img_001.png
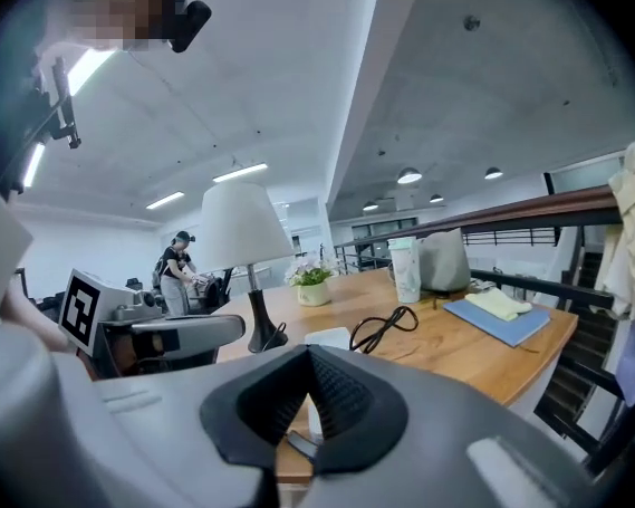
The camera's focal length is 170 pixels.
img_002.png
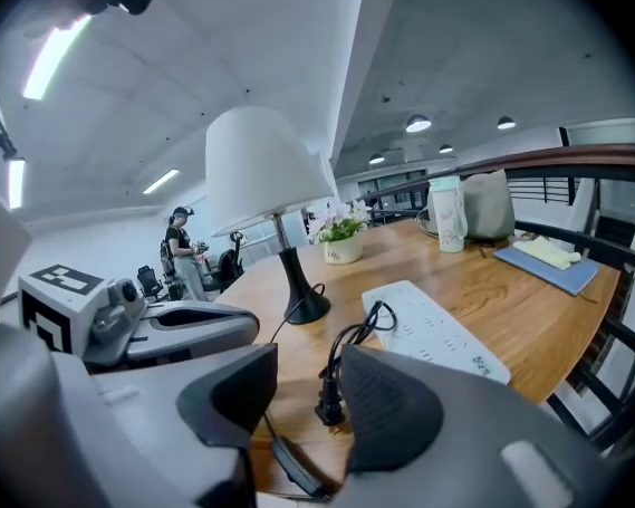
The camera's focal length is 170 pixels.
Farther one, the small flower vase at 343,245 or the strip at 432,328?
The small flower vase.
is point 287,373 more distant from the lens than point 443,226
No.
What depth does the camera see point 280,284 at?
20.6 inches.
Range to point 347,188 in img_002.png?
213.7 inches.
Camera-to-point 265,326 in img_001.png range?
13.9 inches.
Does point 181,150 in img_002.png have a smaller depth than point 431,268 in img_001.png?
No.
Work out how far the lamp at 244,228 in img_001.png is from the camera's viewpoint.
10.9 inches.
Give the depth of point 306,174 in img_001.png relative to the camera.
172.3 inches.
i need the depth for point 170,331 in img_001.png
4.0 inches.
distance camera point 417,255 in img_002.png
17.3 inches.
